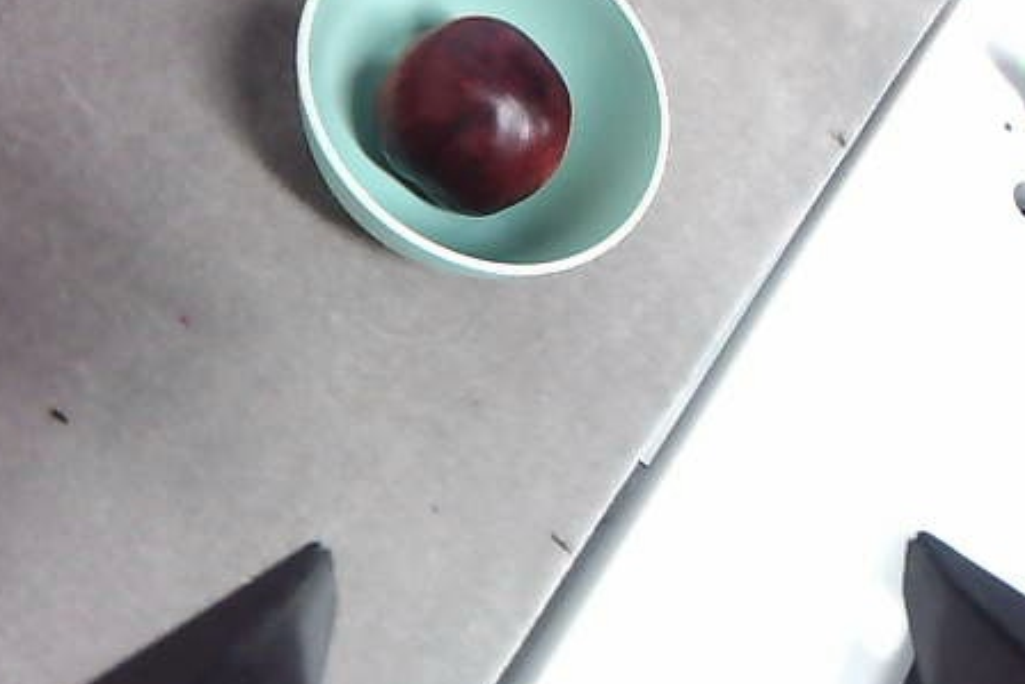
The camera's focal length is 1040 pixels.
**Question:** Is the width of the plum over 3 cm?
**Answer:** Yes

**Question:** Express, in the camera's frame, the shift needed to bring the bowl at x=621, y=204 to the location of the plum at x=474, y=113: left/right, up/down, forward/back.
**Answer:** Left 4.4 cm, up 2.4 cm, back 2.9 cm

